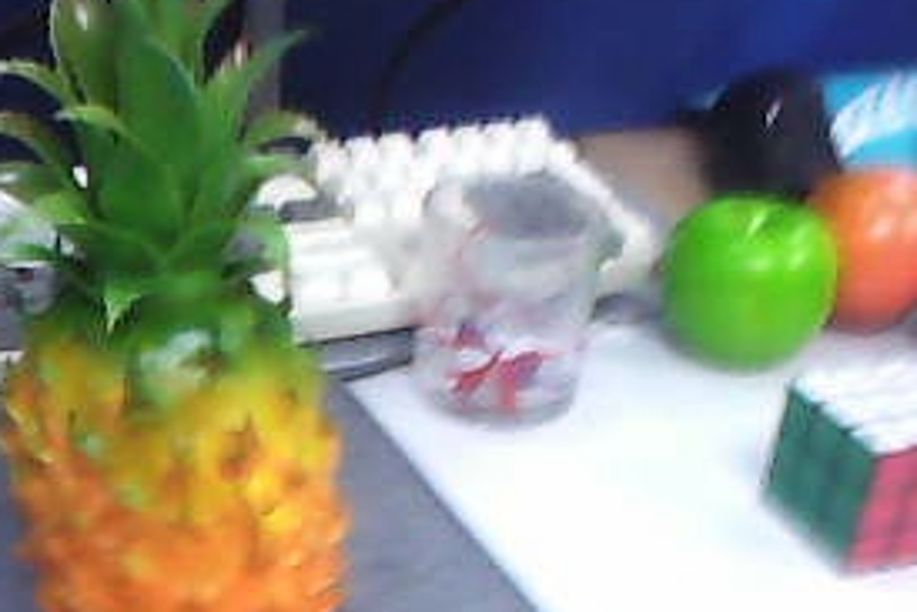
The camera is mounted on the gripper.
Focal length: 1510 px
In a y-up frame laid over the photo, is the y component of the offset vector from the apple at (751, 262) toward the cube at (885, 449) positive or negative?
negative
To slide the cube at (885, 449) toward the centre of the photo, which side of it should I push, left or right?
right
